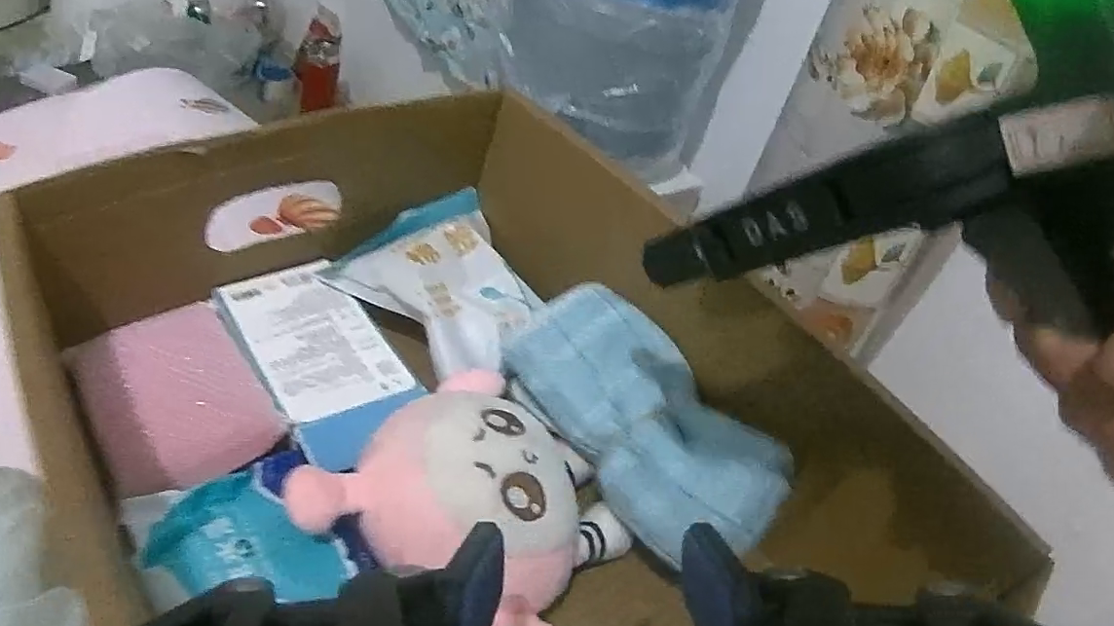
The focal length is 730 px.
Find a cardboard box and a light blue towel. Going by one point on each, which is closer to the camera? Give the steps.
Cardboard box: pixel (95, 248), depth ≈ 28.1 cm
Light blue towel: pixel (598, 367), depth ≈ 35.6 cm
Comparison: 28.1 < 35.6
Answer: cardboard box
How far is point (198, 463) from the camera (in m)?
0.28
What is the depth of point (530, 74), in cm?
76.0
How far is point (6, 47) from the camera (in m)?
1.41
